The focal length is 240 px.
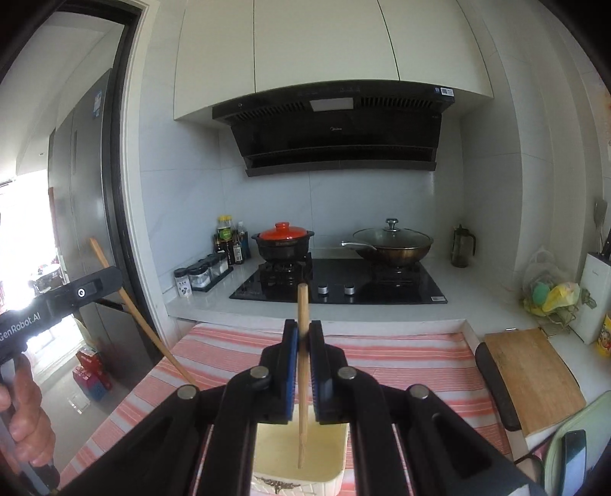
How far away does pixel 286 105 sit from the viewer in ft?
2.33

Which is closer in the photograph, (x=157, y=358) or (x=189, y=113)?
(x=189, y=113)

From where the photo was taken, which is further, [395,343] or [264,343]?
[264,343]

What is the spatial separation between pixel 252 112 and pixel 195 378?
90.5 centimetres

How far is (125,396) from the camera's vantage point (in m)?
1.14

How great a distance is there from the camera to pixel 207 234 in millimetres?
1090

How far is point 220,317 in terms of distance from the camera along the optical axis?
0.73m

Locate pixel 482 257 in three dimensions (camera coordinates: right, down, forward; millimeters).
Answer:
(775, -28, 786)

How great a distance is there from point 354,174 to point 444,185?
1.513ft

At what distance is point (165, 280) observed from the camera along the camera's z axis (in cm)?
79.6

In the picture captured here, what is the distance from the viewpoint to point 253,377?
0.251 feet

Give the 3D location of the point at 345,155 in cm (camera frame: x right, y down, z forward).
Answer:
(19.3, -47.7, 94.3)

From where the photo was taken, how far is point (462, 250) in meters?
0.92

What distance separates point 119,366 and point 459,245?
207.8 centimetres

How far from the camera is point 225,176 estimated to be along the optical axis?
3.873ft

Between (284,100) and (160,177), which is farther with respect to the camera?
(160,177)

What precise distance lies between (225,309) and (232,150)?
0.86 meters
